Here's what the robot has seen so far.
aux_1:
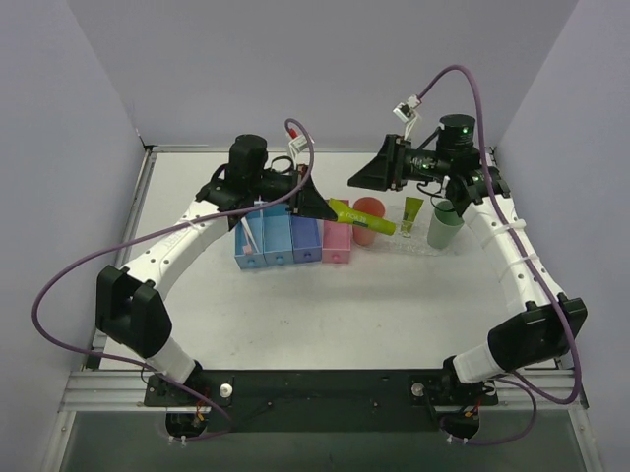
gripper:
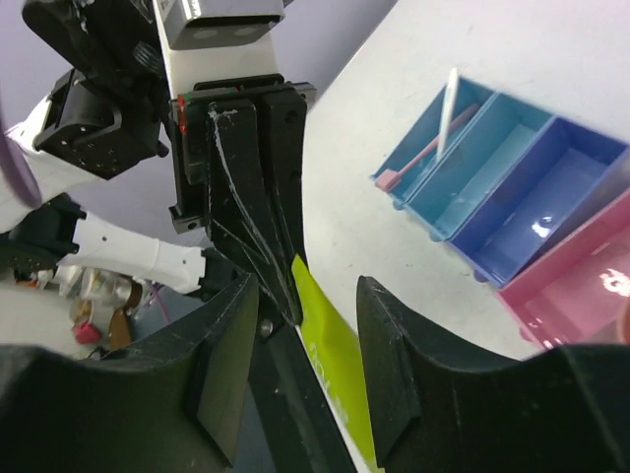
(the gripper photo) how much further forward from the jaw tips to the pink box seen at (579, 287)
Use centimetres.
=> about 12.6 cm
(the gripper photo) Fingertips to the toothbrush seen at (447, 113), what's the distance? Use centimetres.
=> about 41.1 cm
